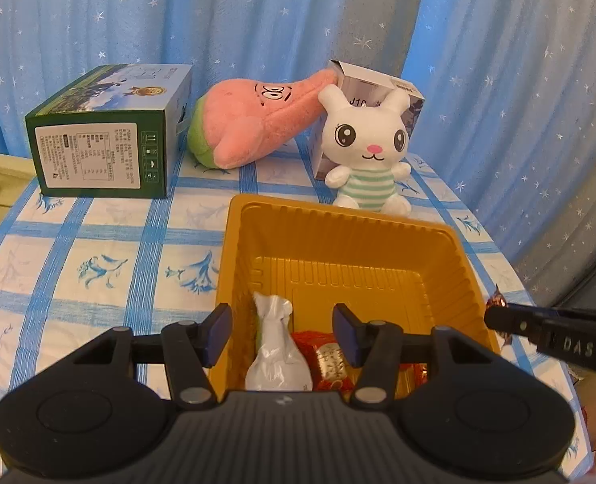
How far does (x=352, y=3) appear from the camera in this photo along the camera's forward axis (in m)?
0.426

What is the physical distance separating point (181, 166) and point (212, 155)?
0.216ft

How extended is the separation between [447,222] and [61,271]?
1.940ft

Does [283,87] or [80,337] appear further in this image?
[283,87]

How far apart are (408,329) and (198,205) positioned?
0.306m

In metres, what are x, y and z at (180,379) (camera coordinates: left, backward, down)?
(0.029, -0.064, 0.034)

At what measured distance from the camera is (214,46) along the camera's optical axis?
54.1cm

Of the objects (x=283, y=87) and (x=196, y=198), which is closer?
(x=196, y=198)

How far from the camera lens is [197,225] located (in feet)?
1.167

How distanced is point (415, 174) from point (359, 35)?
1.041 feet

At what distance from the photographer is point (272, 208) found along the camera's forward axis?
30.4cm

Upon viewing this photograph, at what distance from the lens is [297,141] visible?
0.576 meters

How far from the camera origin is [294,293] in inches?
12.47

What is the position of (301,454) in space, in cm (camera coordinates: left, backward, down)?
(-0.1, -4.4, 3.8)

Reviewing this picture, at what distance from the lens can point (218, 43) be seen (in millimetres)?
536

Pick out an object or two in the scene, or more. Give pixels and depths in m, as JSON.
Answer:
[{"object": "green box", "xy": [106, 147], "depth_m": 0.301}, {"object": "white plush rabbit", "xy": [367, 152], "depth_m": 0.369}, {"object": "orange tray", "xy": [343, 228], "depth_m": 0.327}, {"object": "pink plush", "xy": [255, 119], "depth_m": 0.393}, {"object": "silver snack pouch", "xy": [277, 352], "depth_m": 0.237}]

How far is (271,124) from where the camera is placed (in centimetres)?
41.5

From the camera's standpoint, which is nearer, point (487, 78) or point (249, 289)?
point (249, 289)
